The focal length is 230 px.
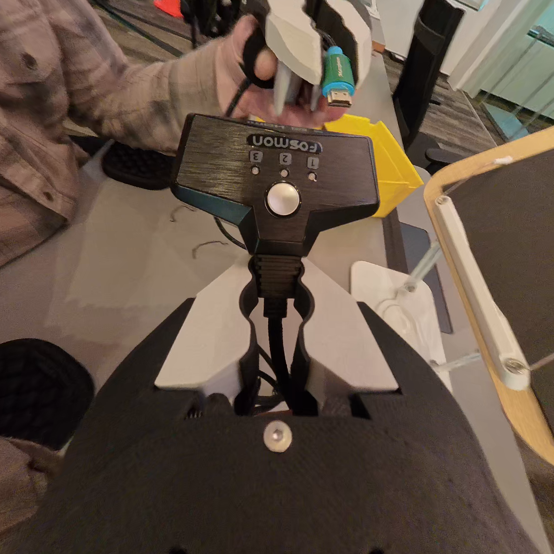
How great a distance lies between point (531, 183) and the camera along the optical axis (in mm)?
253

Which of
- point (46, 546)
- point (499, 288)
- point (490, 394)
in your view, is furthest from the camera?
point (490, 394)

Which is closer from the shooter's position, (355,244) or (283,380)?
(283,380)

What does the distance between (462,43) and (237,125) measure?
5.790 m

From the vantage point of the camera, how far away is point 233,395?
0.239 feet

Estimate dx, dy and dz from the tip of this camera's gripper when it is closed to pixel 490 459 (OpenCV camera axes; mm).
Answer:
(296, 268, 170)

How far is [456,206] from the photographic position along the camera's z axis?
11.16 inches

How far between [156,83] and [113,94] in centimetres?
8.5

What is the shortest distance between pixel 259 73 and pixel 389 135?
17.67 inches

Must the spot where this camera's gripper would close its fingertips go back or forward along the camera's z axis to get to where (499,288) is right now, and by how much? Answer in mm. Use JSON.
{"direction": "forward", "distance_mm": 72}

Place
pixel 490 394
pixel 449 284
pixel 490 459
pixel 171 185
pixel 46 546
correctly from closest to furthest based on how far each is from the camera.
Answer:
pixel 46 546
pixel 171 185
pixel 490 459
pixel 490 394
pixel 449 284

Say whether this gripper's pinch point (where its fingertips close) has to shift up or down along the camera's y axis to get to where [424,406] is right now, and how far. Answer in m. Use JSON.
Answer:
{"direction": "down", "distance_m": 0.048}

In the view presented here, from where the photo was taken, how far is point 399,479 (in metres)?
0.044

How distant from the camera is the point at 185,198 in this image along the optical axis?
106 mm

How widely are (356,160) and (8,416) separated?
35.2 cm

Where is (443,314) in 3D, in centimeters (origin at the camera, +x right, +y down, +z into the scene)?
(31.0, 6.9, 43.3)

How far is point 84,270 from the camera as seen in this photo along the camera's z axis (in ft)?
1.024

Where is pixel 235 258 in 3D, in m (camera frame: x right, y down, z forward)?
(-0.067, -0.030, 0.380)

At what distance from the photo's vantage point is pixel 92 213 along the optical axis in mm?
356

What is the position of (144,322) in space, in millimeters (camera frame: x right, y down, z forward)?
(-170, 58, 299)

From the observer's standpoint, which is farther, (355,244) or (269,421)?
(355,244)

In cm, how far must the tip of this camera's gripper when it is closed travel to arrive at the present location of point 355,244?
35.3

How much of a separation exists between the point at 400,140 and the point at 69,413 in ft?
3.696

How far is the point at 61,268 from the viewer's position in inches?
12.04

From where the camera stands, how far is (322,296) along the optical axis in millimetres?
96

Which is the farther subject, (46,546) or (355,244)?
(355,244)

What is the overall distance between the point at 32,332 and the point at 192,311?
30.7 centimetres
